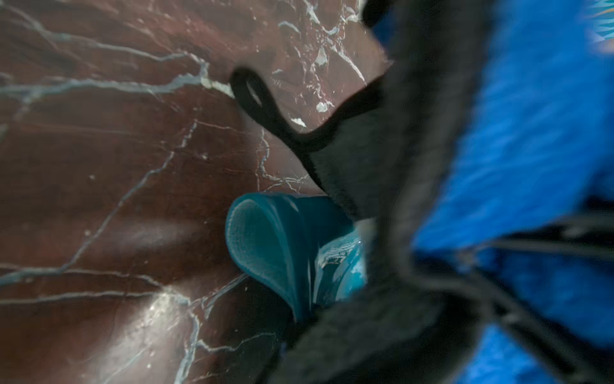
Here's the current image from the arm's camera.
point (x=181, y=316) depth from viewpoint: 10 centimetres
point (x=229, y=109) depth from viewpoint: 11 centimetres
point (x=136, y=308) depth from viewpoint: 9 centimetres
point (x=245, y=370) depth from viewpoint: 14 centimetres
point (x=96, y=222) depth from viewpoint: 8 centimetres
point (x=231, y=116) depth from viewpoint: 11 centimetres
